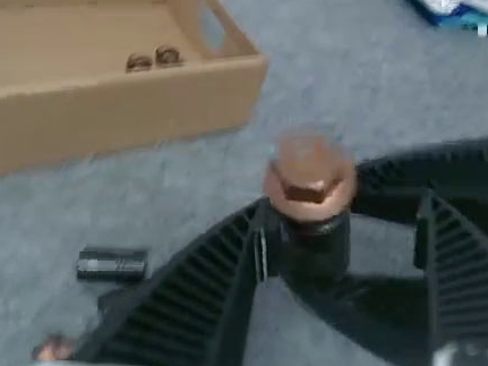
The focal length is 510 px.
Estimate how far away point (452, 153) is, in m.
0.151
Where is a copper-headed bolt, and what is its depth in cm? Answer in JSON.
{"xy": [309, 171], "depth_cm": 12.1}
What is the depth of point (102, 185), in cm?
32.7
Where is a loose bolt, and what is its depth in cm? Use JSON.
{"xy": [52, 347], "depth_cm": 23.6}
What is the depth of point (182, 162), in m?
0.361
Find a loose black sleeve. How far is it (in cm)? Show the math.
Location: (112, 264)
Edges: (77, 263), (146, 266)
Size in the image = √((146 − 77)² + (266 − 263)²) = 69 px
True size ≈ 3.6 cm
Depth = focal length × true size / size in the image = 510 × 3.6 / 69 = 26.6 cm
